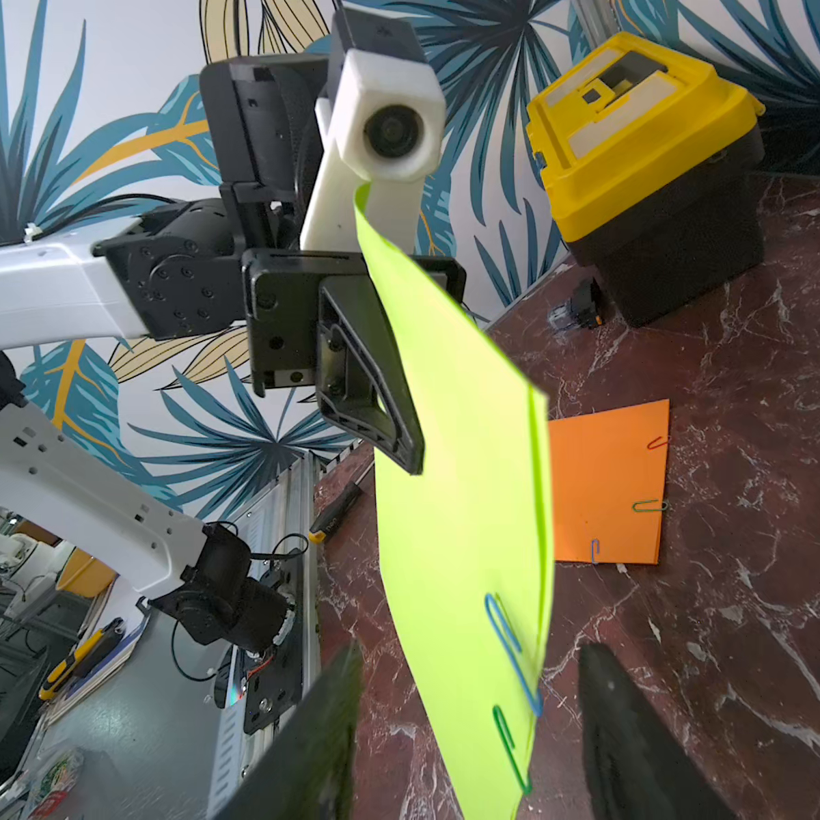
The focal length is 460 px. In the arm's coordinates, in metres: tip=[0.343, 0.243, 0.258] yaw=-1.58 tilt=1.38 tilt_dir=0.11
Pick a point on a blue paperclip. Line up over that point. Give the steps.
Blue paperclip: pixel (489, 605)
Going straight down, the gripper lands at: (517, 703)
Offset right in the image ≈ -0.002 m
Offset up in the image ≈ 0.020 m
Image right, in the arm's axes = (cos(yaw), sin(yaw)) = (cos(-1.58), sin(-1.58)) = (-0.009, -1.000)
Image up, in the arm's axes = (-sin(yaw), cos(yaw)) = (1.000, -0.009)
Move = offset right × image right + offset up × image up = -0.002 × (-0.009, -1.000) + 0.020 × (1.000, -0.009) = (0.020, 0.002) m
New position = tip + move = (0.343, 0.243) + (0.020, 0.002) = (0.363, 0.245) m
Length of the move = √(0.020² + 0.002²) = 0.02010 m
Lined up to begin with (within 0.02 m)? 0.02010 ≥ 0.02, so no
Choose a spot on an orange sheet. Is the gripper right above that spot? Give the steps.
Orange sheet: pixel (608, 473)
Going straight down, the gripper lands at: (517, 703)
Offset right in the image ≈ -0.001 m
Offset up in the image ≈ 0.240 m
Image right, in the arm's axes = (cos(yaw), sin(yaw)) = (cos(-1.58), sin(-1.58)) = (-0.009, -1.000)
Image up, in the arm's axes = (-sin(yaw), cos(yaw)) = (1.000, -0.009)
Move = offset right × image right + offset up × image up = -0.001 × (-0.009, -1.000) + 0.240 × (1.000, -0.009) = (0.240, -0.001) m
New position = tip + move = (0.343, 0.243) + (0.240, -0.001) = (0.583, 0.242) m
Length of the move = √(0.240² + (-0.001)²) = 0.240 m
Lined up (within 0.02 m)? 0.240 ≥ 0.02, so no
